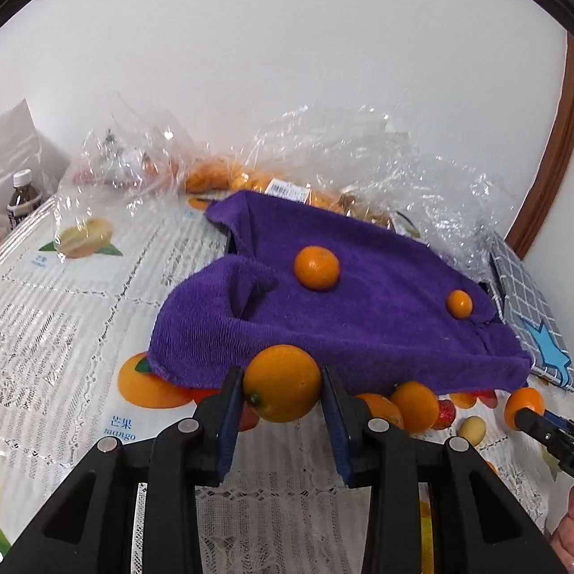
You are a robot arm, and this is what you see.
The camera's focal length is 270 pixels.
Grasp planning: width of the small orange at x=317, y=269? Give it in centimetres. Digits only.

4.0

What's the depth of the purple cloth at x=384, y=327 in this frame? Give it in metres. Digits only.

0.231

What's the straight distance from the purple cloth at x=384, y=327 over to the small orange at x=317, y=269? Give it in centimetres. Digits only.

7.9

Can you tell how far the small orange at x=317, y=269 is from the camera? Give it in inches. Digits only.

8.9

